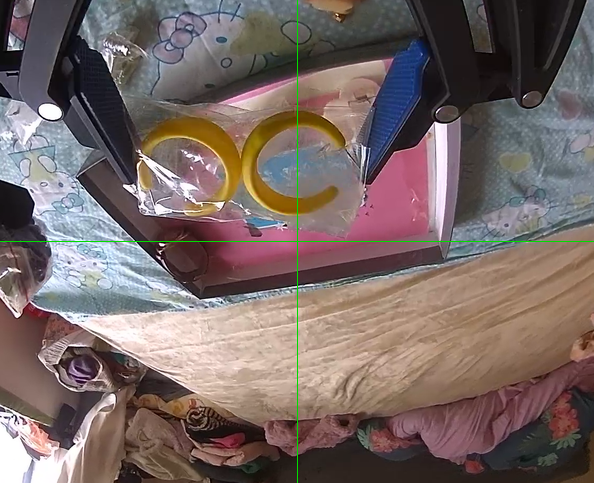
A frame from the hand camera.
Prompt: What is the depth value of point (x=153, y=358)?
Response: 70.8 cm

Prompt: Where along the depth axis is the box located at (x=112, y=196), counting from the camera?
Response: 27.2 cm

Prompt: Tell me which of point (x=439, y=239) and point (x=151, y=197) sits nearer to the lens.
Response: point (x=151, y=197)

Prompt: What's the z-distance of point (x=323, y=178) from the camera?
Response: 10.4 cm

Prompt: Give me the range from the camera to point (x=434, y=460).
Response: 133.9 cm

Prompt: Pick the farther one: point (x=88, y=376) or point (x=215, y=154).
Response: point (x=88, y=376)

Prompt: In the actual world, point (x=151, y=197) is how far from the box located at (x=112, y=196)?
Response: 20.7 cm

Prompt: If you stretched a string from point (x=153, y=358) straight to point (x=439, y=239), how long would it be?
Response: 69.5 cm

